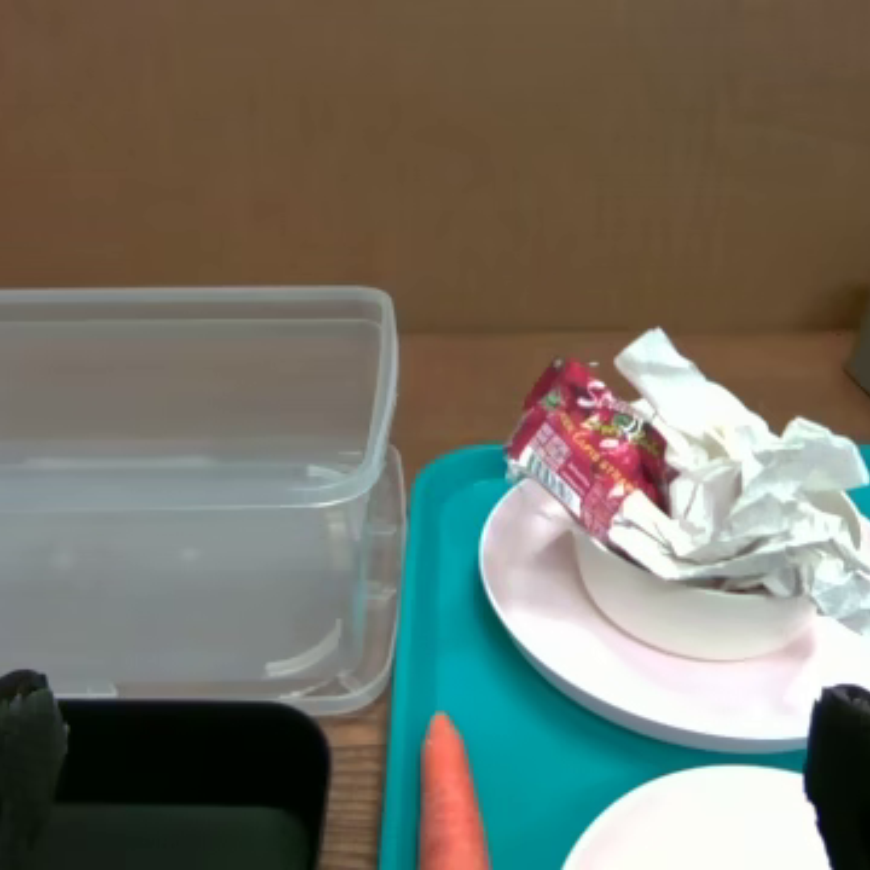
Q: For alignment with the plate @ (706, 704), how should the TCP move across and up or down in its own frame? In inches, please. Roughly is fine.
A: right by 4 in, down by 6 in
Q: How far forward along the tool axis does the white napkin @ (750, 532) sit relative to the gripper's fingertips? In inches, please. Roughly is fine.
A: approx. 6 in
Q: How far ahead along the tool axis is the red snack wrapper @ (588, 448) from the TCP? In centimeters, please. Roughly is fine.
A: approx. 22 cm
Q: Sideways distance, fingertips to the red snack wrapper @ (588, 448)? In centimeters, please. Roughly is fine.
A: right by 6 cm
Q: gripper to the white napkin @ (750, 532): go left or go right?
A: right
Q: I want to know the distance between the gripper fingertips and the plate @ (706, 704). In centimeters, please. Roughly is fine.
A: approx. 23 cm
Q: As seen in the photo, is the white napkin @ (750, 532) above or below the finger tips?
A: above
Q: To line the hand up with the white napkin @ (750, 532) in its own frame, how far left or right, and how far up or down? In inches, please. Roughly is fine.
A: right by 4 in, down by 3 in
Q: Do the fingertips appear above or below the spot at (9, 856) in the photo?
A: above
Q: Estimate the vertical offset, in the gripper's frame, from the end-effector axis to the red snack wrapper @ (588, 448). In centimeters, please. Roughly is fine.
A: down by 8 cm
